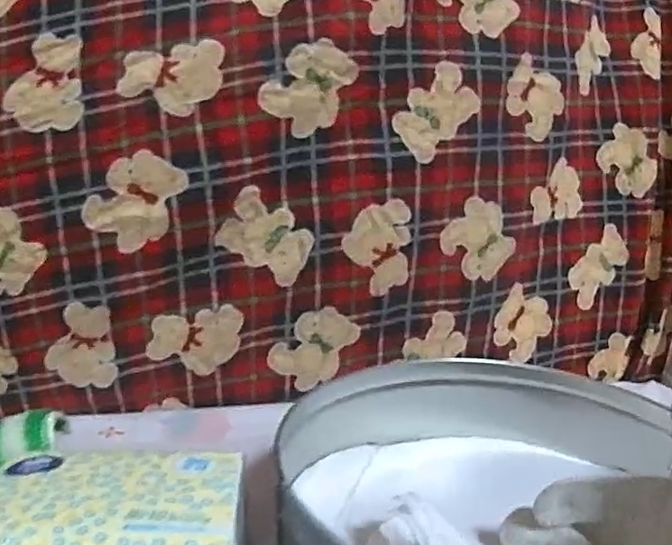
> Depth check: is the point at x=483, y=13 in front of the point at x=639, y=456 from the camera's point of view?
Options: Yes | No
No
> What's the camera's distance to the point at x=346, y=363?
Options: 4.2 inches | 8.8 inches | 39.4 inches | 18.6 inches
18.6 inches
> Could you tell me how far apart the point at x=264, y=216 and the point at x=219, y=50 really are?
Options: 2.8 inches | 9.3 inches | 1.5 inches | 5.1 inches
5.1 inches
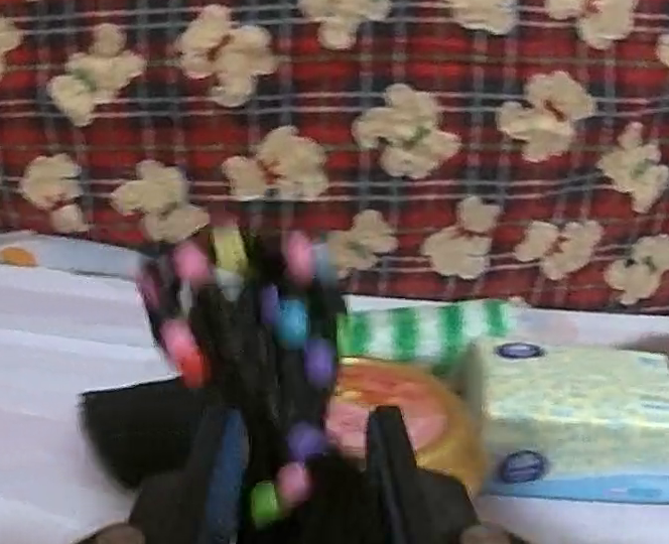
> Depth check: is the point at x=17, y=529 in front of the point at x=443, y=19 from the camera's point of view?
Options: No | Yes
Yes
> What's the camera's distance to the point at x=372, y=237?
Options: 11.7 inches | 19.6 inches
19.6 inches
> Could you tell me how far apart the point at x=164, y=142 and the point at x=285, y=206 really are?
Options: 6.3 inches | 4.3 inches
4.3 inches
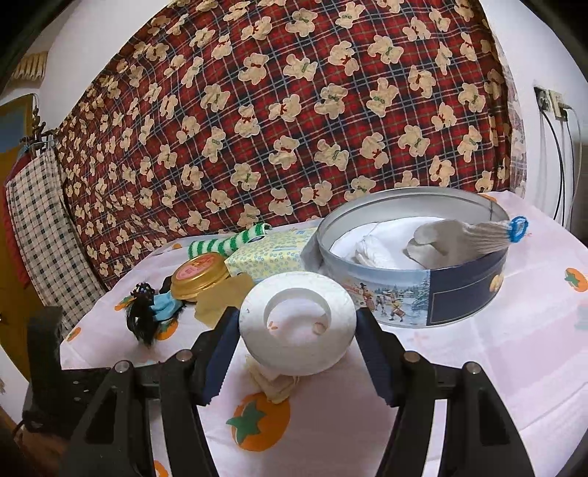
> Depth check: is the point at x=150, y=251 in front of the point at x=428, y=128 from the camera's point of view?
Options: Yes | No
No
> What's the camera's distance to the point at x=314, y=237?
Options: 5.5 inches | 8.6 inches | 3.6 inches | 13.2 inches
13.2 inches
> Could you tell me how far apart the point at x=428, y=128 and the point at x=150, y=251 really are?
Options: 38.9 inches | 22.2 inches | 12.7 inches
38.9 inches
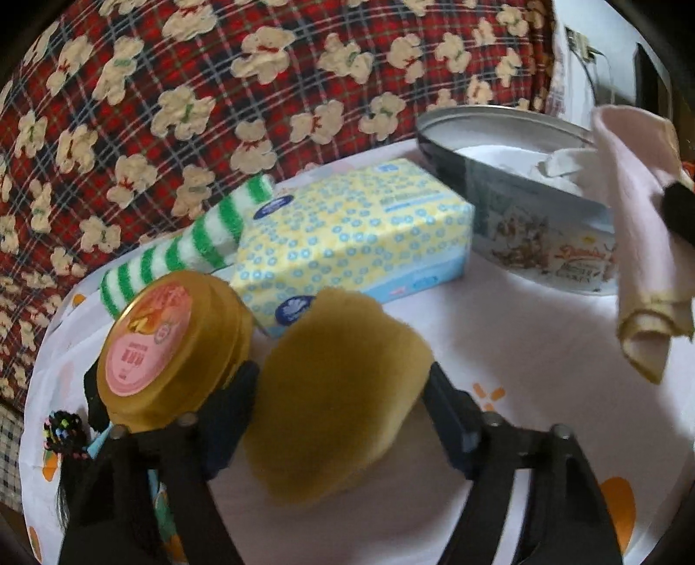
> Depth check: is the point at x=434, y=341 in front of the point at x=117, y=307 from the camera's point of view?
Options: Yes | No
Yes
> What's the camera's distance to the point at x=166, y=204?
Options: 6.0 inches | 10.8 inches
10.8 inches
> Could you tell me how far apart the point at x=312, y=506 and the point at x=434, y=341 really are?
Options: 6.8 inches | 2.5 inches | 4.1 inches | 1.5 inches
4.1 inches
